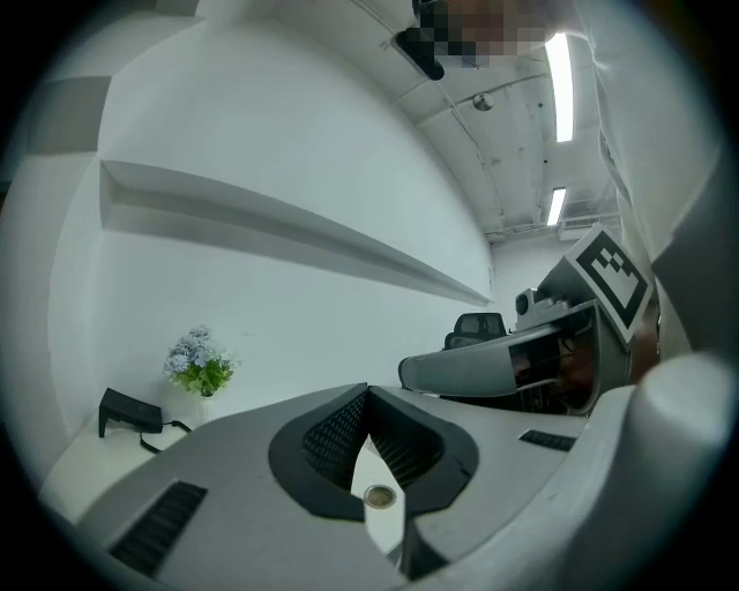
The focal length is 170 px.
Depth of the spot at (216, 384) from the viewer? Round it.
approx. 33 centimetres
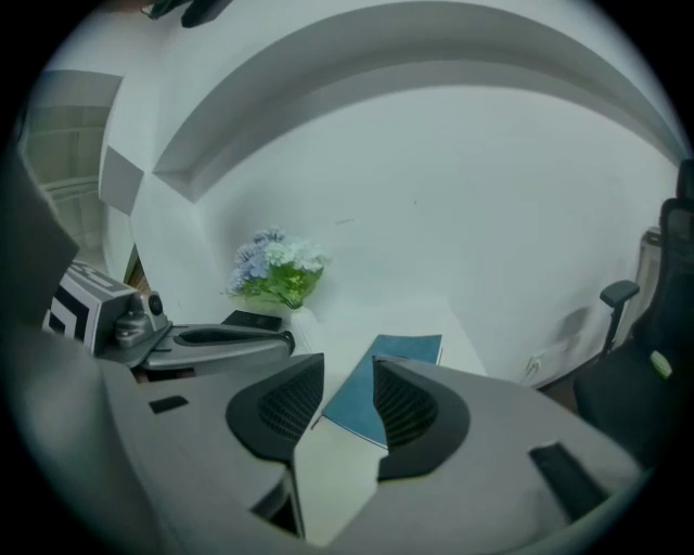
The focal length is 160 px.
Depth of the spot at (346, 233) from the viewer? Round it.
approx. 39 centimetres
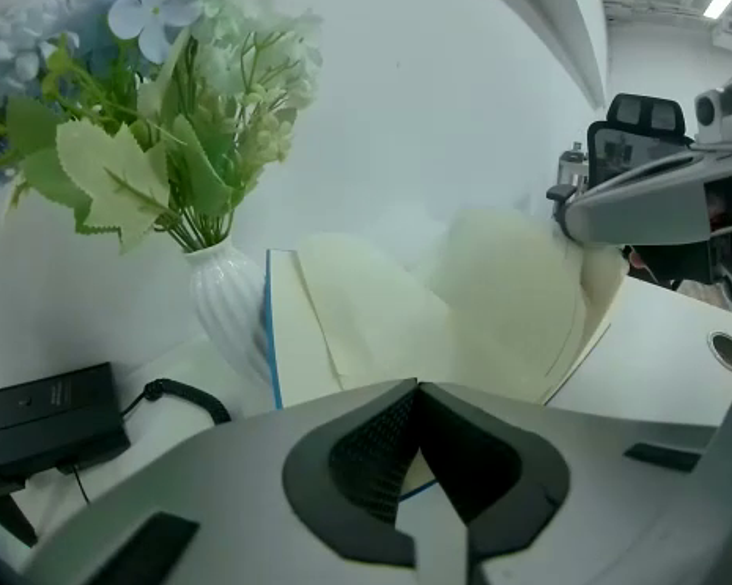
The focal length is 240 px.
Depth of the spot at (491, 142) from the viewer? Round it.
approx. 48 centimetres
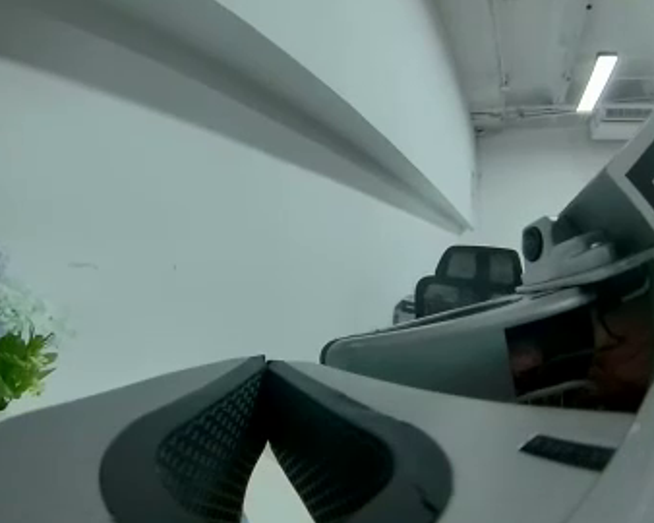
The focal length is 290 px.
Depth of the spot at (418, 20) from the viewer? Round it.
approx. 129 centimetres
